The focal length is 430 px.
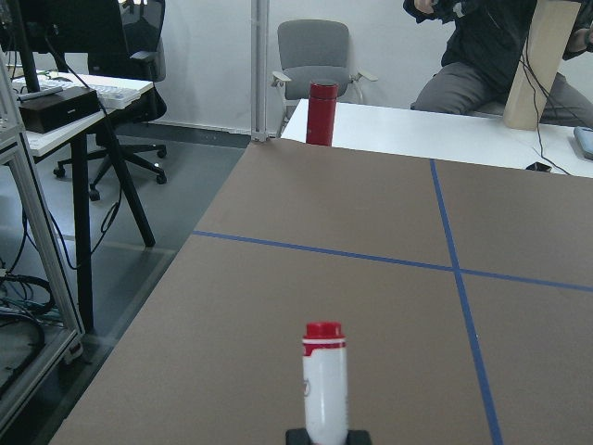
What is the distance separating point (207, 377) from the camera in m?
0.449

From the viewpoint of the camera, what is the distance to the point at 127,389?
432mm

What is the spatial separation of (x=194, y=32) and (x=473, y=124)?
6.158ft

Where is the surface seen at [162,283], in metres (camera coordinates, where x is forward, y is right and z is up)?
(0.565, -0.176, -0.077)

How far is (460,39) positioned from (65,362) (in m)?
1.858

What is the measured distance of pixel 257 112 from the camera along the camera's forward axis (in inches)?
36.97

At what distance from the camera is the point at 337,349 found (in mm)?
159

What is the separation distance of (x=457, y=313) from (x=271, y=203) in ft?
1.155

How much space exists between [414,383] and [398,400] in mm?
30

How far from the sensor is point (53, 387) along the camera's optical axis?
4.470 feet

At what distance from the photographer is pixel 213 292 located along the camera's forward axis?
1.820 ft

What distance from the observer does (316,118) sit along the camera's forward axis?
39.02 inches

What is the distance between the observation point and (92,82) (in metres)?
1.556

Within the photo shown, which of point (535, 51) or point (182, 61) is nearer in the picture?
point (535, 51)

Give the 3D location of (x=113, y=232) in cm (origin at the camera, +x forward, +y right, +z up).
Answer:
(207.4, -88.2, -3.8)

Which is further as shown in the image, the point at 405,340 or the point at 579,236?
the point at 579,236

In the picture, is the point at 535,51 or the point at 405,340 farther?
the point at 535,51

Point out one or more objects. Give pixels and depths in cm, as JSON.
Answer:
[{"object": "red pen", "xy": [324, 389], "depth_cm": 15.4}]
